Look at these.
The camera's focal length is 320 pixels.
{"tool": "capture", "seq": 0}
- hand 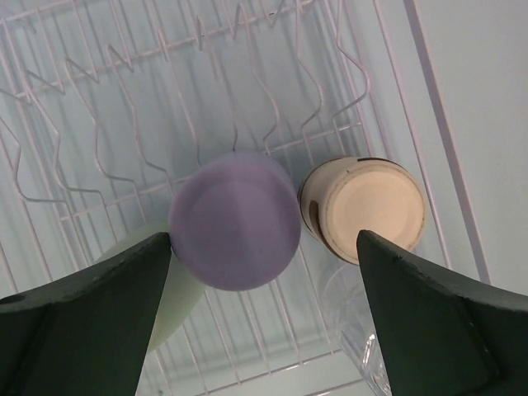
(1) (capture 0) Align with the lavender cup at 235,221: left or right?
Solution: left
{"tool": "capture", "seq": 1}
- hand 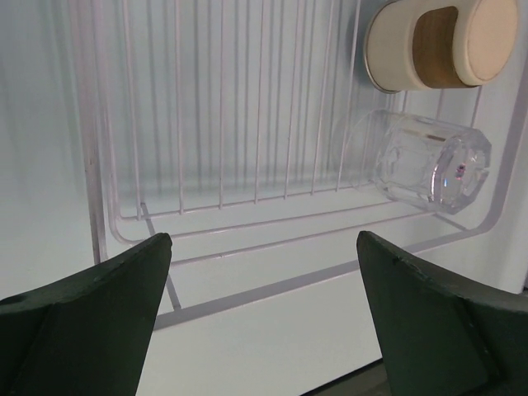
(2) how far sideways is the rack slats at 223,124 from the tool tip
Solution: left 1.1 in
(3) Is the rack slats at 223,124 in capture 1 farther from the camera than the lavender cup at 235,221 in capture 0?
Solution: yes
